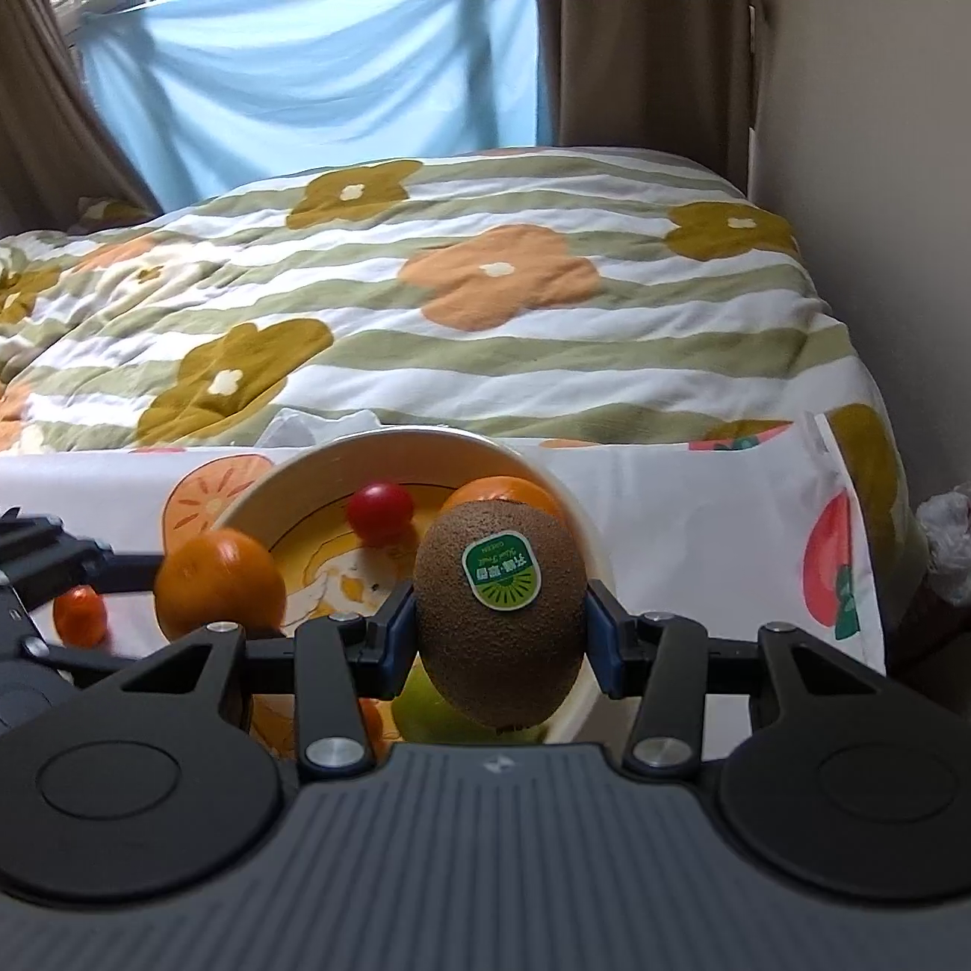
[request] How much is the width of the cherry tomato near (379, 514)? A rough figure will do.
[reply] Probably around 3cm.
[request] How far from the camera would you say the cherry tomato near (379, 514) is? A rough figure will do.
[reply] Depth: 27cm.
